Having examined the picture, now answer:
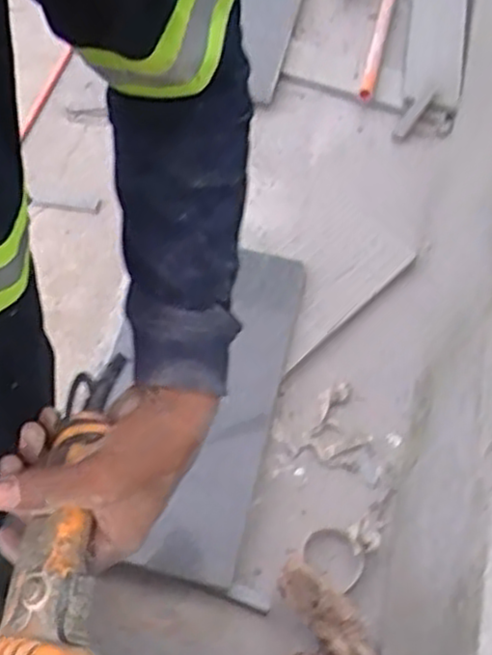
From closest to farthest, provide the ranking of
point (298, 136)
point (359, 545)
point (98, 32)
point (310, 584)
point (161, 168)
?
point (98, 32)
point (161, 168)
point (310, 584)
point (359, 545)
point (298, 136)

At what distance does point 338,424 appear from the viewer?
1075 millimetres

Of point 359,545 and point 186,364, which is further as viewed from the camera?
point 359,545

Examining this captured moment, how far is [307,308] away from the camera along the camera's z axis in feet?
3.633

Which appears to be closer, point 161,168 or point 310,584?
point 161,168

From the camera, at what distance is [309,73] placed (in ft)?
4.807

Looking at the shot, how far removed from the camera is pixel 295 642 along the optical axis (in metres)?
0.882

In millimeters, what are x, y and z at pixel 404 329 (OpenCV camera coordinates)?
(229, 4, 1103)

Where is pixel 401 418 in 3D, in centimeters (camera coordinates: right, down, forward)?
(21.6, 12.8, 105.5)

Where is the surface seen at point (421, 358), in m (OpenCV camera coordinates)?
(0.238, 0.043, 1.040)

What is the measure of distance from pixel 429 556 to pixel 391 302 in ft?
1.516

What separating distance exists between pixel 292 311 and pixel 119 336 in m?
0.264

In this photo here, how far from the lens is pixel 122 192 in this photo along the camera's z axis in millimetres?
456

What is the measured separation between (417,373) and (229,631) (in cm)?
42.7

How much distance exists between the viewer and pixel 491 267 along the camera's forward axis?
866mm

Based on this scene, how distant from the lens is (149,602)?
92.5 cm

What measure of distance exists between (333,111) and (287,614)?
0.890 metres

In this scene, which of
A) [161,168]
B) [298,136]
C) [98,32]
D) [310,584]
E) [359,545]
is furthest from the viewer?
[298,136]

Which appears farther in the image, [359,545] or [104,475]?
[359,545]

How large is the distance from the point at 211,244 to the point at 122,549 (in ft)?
0.602

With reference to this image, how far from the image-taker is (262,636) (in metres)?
0.889

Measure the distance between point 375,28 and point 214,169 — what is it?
3.930 feet

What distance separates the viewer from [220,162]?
0.435 meters
